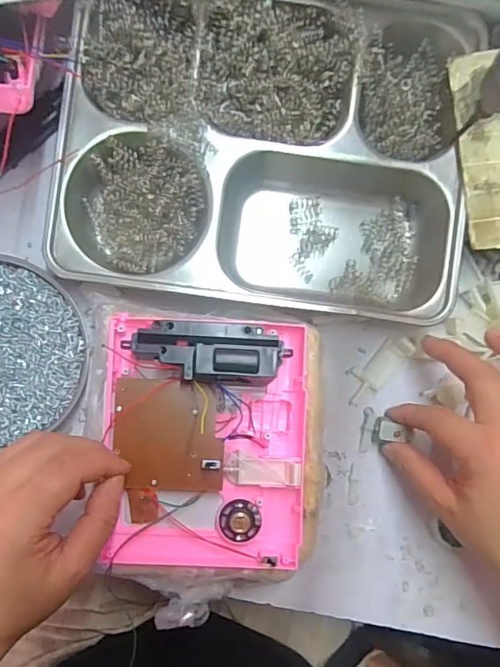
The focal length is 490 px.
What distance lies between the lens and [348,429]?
1.225 ft

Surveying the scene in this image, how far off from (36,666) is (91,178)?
397 mm

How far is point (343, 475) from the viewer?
36.8 cm

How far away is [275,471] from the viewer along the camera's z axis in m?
0.32

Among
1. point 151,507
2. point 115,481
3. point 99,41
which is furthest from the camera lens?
point 99,41

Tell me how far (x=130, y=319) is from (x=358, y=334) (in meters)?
0.17

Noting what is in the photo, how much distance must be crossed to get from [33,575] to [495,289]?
0.36m

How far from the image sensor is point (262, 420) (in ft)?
1.09

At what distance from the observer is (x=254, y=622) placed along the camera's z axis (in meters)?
0.41

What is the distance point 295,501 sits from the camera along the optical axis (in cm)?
32.5

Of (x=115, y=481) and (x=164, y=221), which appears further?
(x=164, y=221)

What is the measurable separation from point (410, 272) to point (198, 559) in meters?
0.26

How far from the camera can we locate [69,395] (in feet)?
1.10

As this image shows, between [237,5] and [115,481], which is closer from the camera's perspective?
[115,481]

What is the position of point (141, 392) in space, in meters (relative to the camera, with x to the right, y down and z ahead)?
(-0.074, 0.041, 0.324)

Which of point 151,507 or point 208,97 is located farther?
point 208,97

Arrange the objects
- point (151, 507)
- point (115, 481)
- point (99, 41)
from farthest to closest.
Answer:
point (99, 41), point (151, 507), point (115, 481)

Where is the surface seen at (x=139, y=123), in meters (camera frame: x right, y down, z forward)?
(-0.077, -0.140, 0.352)

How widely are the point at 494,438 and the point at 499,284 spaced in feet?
0.44

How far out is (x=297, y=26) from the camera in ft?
1.24

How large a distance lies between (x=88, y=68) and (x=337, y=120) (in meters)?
0.17

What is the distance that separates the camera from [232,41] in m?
0.36

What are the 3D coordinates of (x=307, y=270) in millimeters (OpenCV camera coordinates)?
(42, -45, 388)
